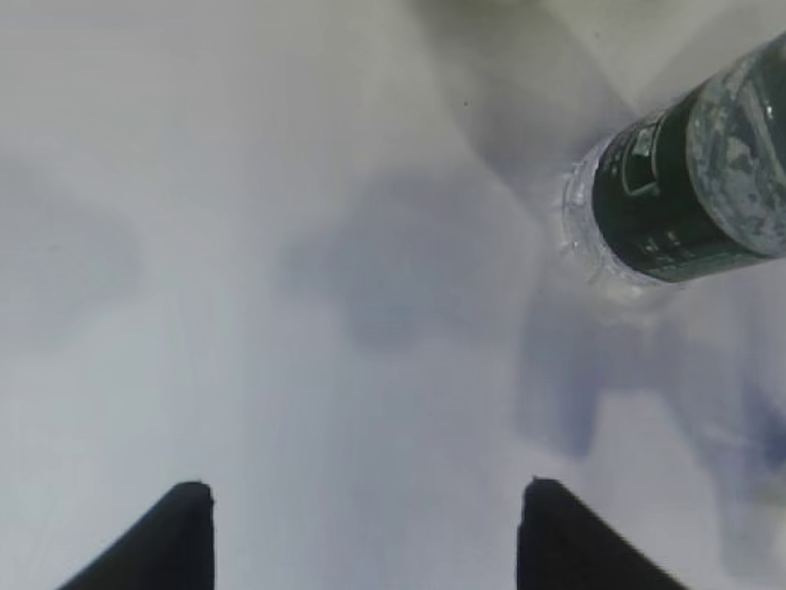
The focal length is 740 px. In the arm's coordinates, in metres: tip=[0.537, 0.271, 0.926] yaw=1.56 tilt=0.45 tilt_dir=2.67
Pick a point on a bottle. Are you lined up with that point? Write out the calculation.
Bottle: at (721, 182)
Going straight down, the gripper lands at: (279, 443)
Offset right in the picture ≈ 0.103 m
Offset up in the picture ≈ 0.074 m
Picture right, in the arm's axes = (cos(yaw), sin(yaw)) = (cos(1.56), sin(1.56)) = (0.011, 1.000)
Picture up, in the arm's axes = (-sin(yaw), cos(yaw)) = (-1.000, 0.011)
Move = offset right · picture right + offset up · picture up = 0.103 · (0.011, 1.000) + 0.074 · (-1.000, 0.011) = (-0.073, 0.104) m
Goal = tip + move = (0.537, 0.271) + (-0.073, 0.104) = (0.464, 0.375) m
Distance to move = √((-0.073)² + 0.104²) = 0.127 m
Lined up (within 0.02 m)? 0.127 ≥ 0.02, so no
